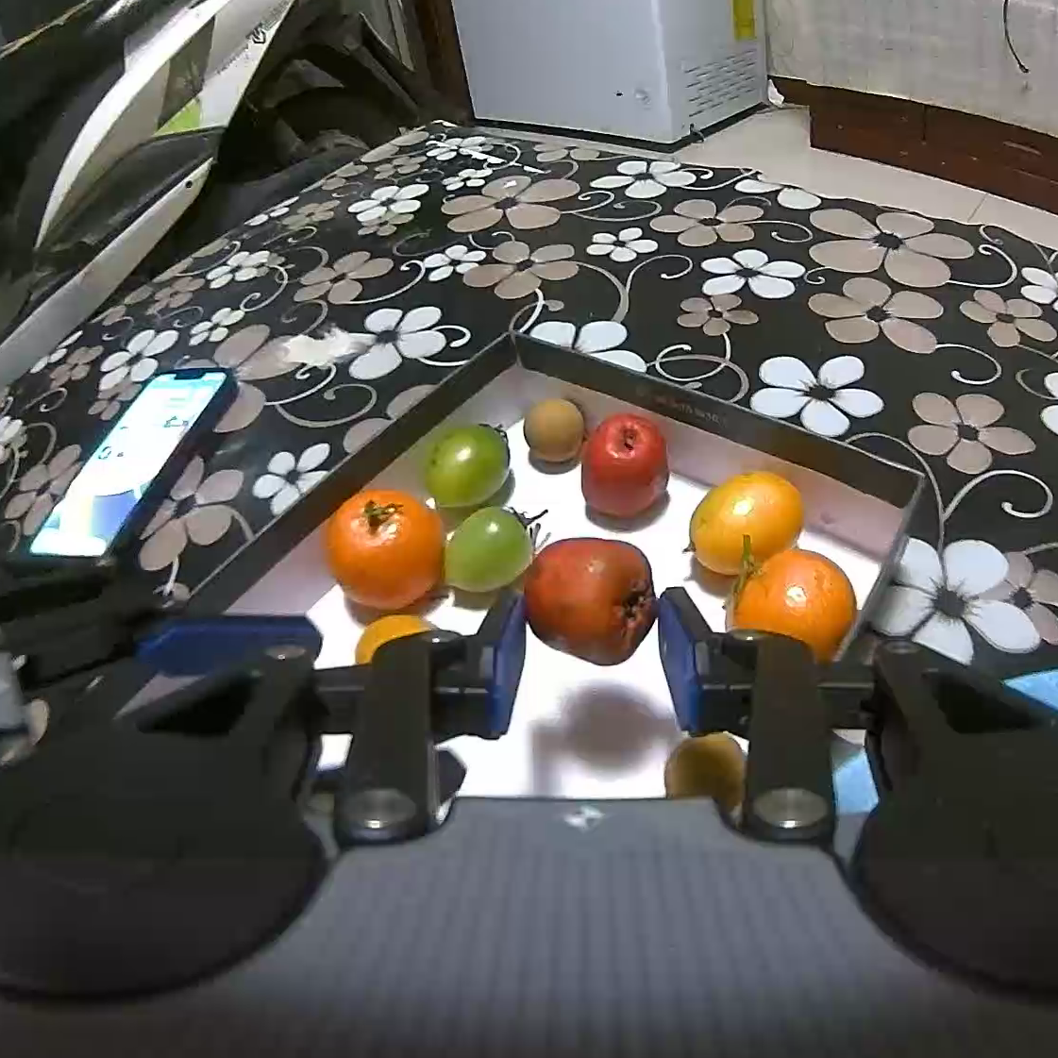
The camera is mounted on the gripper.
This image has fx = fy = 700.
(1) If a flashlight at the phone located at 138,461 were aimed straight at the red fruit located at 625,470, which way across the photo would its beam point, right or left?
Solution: Right
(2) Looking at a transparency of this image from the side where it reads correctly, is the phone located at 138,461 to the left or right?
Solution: Left
